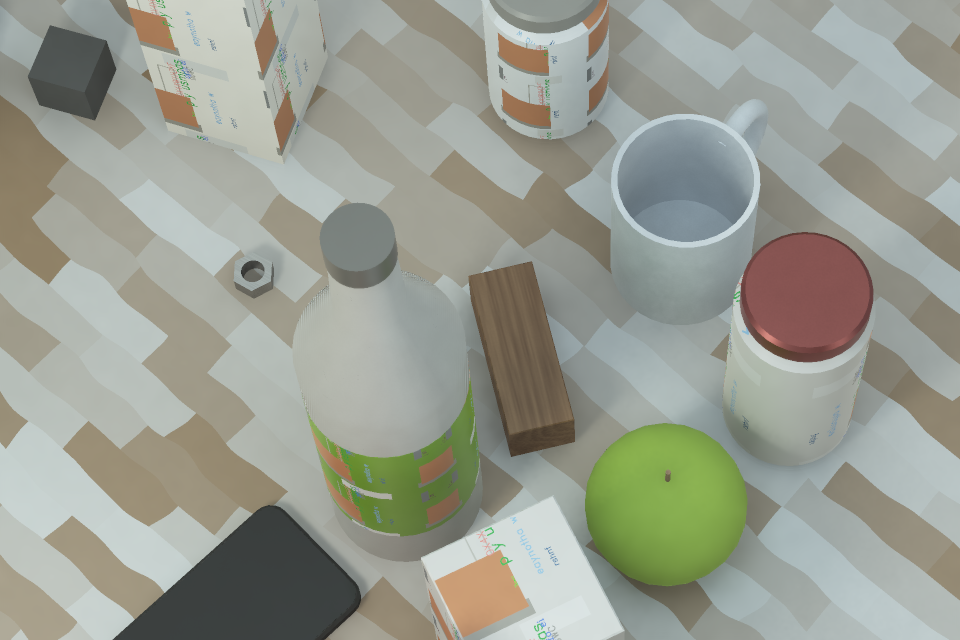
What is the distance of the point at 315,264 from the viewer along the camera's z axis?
1396 millimetres

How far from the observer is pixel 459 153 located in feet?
4.653

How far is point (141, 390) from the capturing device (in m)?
1.373

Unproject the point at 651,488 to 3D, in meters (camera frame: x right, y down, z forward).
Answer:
(0.081, 0.079, 1.266)

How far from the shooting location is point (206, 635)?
1.312 metres

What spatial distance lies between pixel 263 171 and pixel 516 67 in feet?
0.517

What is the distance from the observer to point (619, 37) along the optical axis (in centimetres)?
144.1

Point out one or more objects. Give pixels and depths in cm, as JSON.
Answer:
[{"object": "nut", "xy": [248, 265], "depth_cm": 139.1}, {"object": "mug", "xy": [686, 203], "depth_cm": 139.7}]

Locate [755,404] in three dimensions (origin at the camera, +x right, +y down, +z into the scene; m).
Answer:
(0.131, 0.040, 1.279)

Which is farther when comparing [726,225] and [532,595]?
[726,225]

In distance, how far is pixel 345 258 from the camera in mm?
1066

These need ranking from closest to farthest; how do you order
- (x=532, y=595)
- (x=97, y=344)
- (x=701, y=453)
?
(x=532, y=595) < (x=701, y=453) < (x=97, y=344)

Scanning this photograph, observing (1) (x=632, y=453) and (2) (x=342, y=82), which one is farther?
(2) (x=342, y=82)

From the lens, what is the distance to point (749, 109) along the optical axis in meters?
1.329

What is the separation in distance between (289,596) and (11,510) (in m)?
0.151

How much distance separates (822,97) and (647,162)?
12.9 cm

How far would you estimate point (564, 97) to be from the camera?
1.372 meters

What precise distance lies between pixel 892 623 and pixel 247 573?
1.036ft
